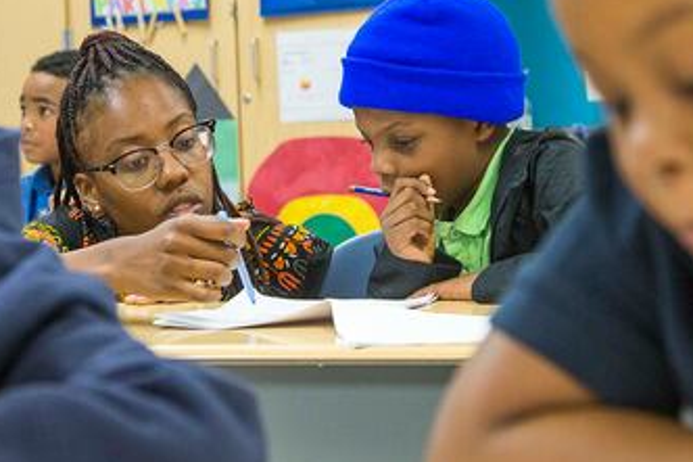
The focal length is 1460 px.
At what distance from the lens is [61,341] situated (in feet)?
2.79

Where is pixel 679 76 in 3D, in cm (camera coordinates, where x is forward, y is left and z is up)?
(65, -15, 7)

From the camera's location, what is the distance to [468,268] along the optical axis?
253cm

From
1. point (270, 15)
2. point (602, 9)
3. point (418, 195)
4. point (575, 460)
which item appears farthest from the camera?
point (270, 15)

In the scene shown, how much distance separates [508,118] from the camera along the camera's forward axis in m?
2.58

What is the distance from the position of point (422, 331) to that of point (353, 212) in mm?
2083

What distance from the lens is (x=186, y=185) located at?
2542 mm

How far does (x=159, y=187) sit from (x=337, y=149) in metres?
1.45

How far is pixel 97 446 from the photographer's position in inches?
31.2

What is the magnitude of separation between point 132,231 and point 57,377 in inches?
70.2

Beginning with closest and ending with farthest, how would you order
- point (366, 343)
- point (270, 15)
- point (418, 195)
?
point (366, 343), point (418, 195), point (270, 15)

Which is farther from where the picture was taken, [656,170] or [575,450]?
[575,450]

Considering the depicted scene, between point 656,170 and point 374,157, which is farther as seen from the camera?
point 374,157

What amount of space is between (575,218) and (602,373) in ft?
0.31

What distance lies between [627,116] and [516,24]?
3682 mm

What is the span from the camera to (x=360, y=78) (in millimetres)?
2575

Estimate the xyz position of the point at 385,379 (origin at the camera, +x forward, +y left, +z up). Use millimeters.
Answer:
(1863, -49, -187)

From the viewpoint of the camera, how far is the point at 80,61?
2.76m

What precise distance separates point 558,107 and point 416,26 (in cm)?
178

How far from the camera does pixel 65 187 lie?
2.85 meters

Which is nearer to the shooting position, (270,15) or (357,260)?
(357,260)

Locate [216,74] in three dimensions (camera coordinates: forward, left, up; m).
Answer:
(4.04, 0.36, 0.44)

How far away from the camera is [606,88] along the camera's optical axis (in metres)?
0.68
